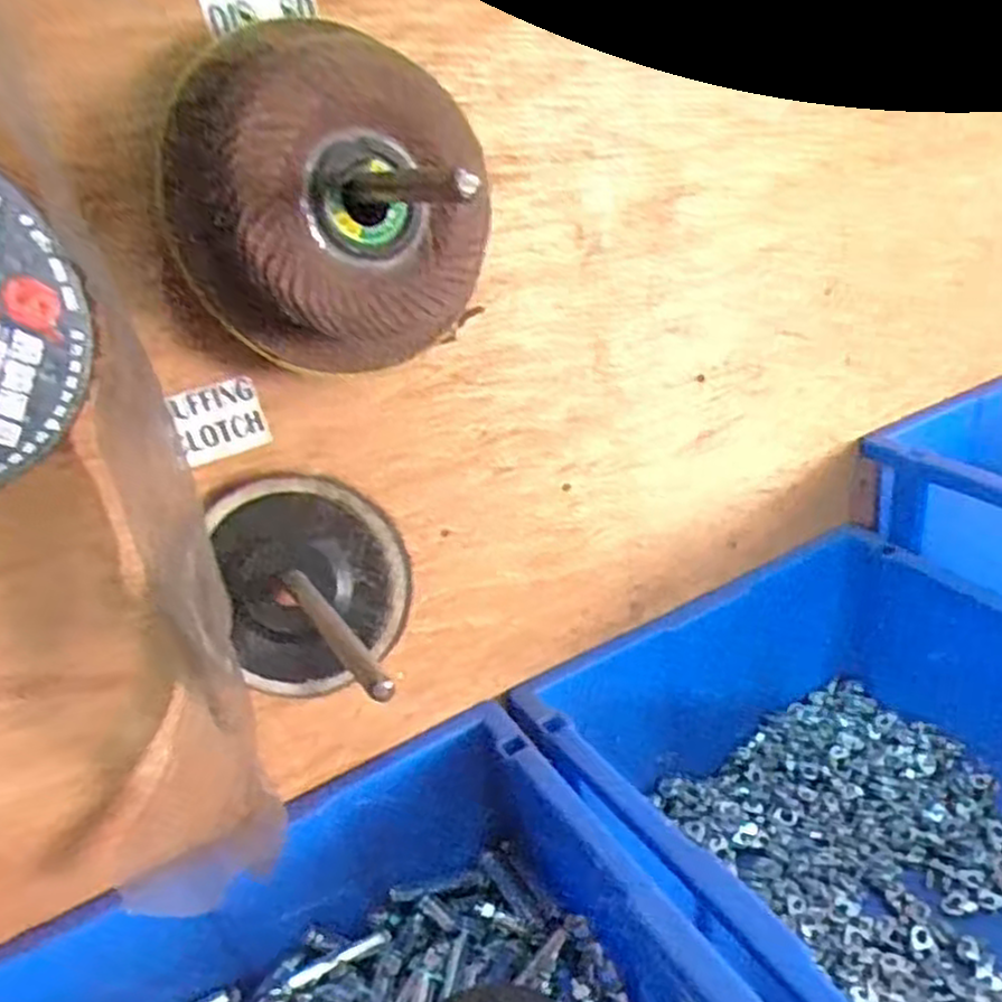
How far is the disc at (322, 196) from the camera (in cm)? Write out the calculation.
Endpoints: (317, 18), (319, 375)
Actual span ~ 12.8 cm
Apparent span = sqrt((319 - 317)**2 + (375 - 18)**2) = 357 px
Focal length ~ 860 px
Distance = focal length * actual span / apparent span = 860 * 12.8 / 357 = 30.8 cm
